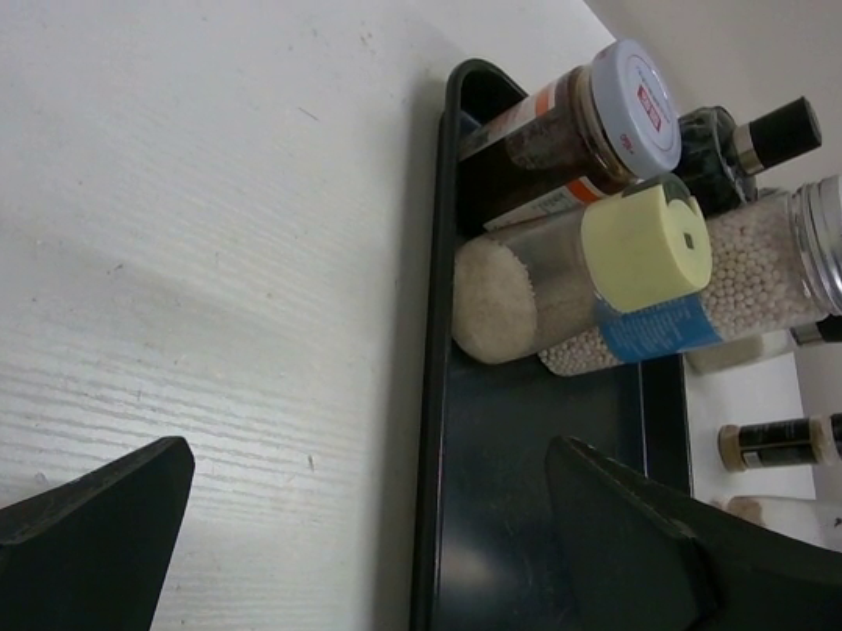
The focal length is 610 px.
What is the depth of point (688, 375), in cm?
48.8
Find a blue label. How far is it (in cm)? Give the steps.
Pixel: (675, 327)
Endpoints: (609, 346), (707, 318)
Apparent size = √((707 - 609)² + (346 - 318)²) = 102 px
Physical size ≈ 4.8 cm
Distance = focal length · physical size / apparent size = 610 · 4.8 / 102 = 28.7 cm
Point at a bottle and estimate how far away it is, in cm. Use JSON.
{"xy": [595, 131], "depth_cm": 26.0}
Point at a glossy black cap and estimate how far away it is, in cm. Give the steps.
Pixel: (788, 133)
Endpoints: (775, 111), (795, 157)
Apparent size = √((795 - 775)² + (157 - 111)²) = 50 px
Physical size ≈ 2.3 cm
Distance = focal length · physical size / apparent size = 610 · 2.3 / 50 = 28.1 cm
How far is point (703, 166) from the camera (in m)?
0.29
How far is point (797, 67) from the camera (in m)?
0.57
